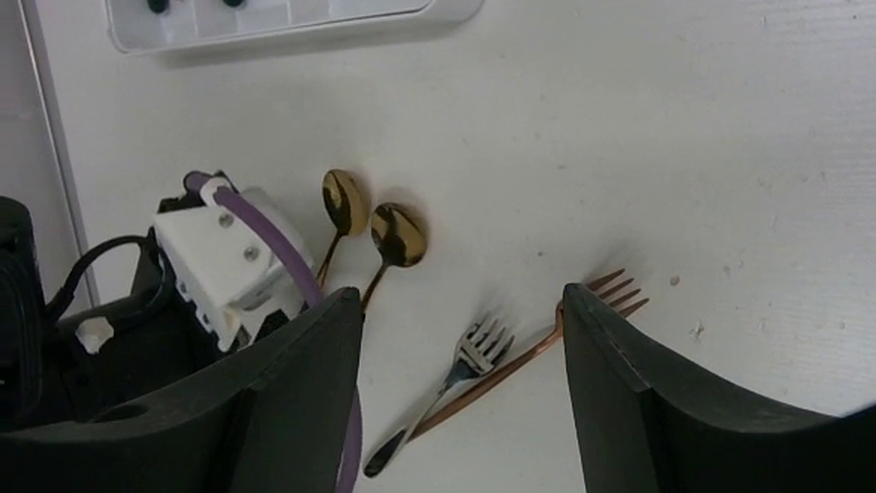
<question>Side offset from my fingertips to the copper fork at [484, 385]? [mm]</question>
<answer>right 7 mm</answer>
<question>Figure out whether the gold spoon at [397, 225] lies left or right of the hand.</question>
<answer>left</answer>
<question>Which direction and how far sideways to align the fingertips with the silver fork at [481, 348]? [mm]</question>
<answer>right 5 mm</answer>
